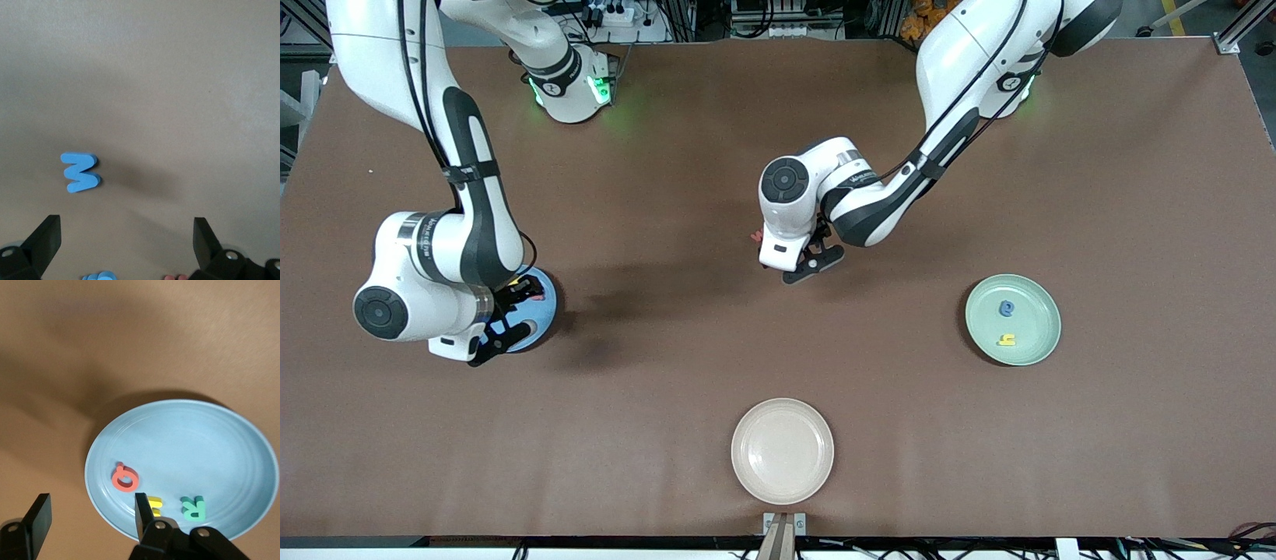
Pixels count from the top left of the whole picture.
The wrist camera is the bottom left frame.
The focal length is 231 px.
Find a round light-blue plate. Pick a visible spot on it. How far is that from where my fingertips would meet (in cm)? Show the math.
Where the fingertips would meet: at (92, 501), depth: about 16.4 cm
Round light-blue plate: at (202, 435), depth: about 23.7 cm
Ahead = object depth - fingertip depth = 23.7 - 16.4 = 7.3 cm
Right of the fingertips: about 10.9 cm
Down from the fingertips: about -4.3 cm
Distance = sqrt(ahead^2 + right^2 + down^2) = sqrt(7.3^2 + 10.9^2 + (-4.3)^2) = 13.8 cm
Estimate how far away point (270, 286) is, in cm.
18.3
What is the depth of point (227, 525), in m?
0.265
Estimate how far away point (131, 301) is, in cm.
20.3
